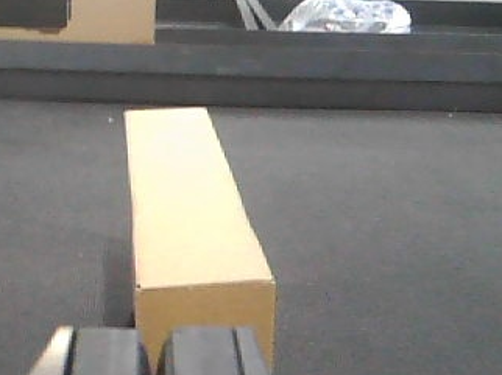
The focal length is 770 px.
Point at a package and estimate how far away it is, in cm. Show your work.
Position in the image: (192, 209)
Endpoints: (132, 240), (255, 234)
Size in the image = sqrt((255 - 132)^2 + (240 - 234)^2) = 123 px
Actual size ≈ 5.5 cm
Depth = focal length * actual size / size in the image = 770 * 5.5 / 123 = 34.4 cm
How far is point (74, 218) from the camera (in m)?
0.683
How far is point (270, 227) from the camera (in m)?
0.682
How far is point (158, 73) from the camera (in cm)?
99.6
